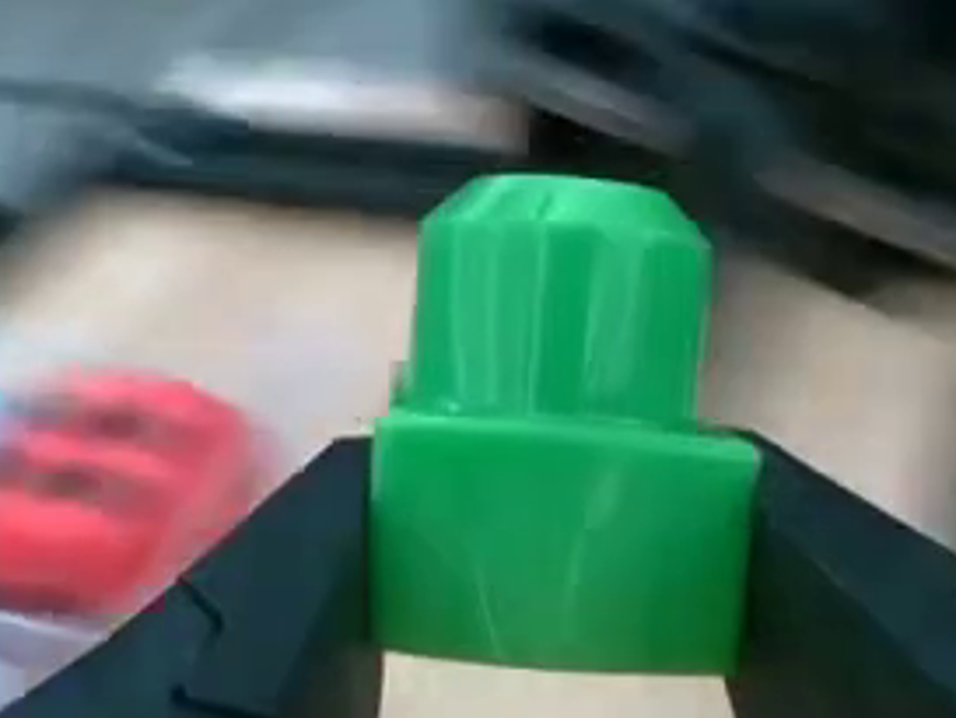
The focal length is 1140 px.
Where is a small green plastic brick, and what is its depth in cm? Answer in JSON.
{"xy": [558, 457], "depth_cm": 8.9}
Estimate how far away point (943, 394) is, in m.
0.428
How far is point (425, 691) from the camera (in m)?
0.337
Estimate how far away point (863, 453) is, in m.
0.407
